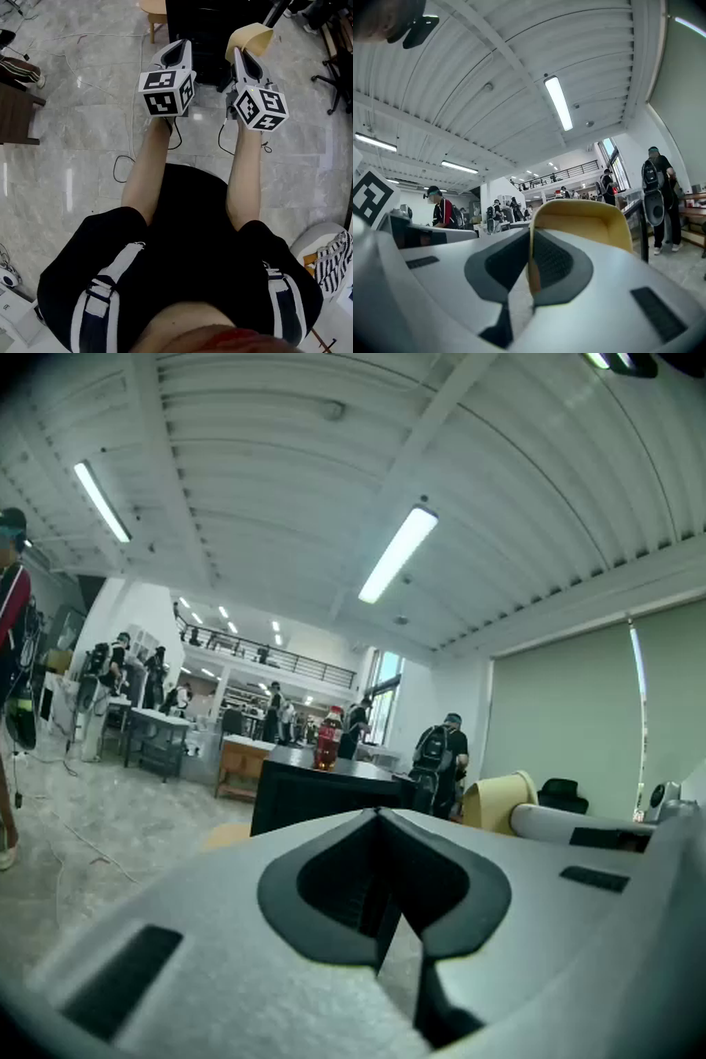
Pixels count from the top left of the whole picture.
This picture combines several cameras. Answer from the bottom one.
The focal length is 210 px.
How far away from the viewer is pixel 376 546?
1.68m

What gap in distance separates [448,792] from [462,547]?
6.952 feet

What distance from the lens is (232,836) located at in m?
1.13

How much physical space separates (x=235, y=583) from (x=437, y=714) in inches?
143.66

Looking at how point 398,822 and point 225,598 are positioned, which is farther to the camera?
point 225,598

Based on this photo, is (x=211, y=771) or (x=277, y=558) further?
(x=211, y=771)

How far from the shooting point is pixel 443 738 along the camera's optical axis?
1.64 meters

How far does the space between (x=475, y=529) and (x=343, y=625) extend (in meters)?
2.18

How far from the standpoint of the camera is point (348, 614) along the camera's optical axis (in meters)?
3.04

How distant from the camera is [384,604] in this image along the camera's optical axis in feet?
8.52

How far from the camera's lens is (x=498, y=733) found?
7.048 ft

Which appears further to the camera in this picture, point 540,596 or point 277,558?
point 277,558

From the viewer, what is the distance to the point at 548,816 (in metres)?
0.10

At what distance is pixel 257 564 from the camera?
2227mm

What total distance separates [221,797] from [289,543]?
321.3 cm

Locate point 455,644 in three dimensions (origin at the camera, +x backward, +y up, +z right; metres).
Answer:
(-2.929, 0.956, 1.580)

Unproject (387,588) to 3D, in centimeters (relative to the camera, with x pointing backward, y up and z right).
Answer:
(-225.6, 140.7, 40.5)
